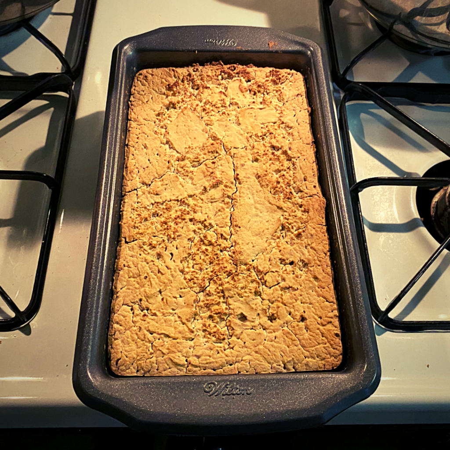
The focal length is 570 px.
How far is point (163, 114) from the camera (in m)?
0.503
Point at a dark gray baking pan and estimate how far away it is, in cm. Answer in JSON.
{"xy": [347, 268], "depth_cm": 42.2}
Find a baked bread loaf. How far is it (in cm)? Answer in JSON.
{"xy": [221, 229], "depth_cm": 45.9}
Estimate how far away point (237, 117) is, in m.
0.504
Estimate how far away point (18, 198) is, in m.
0.478
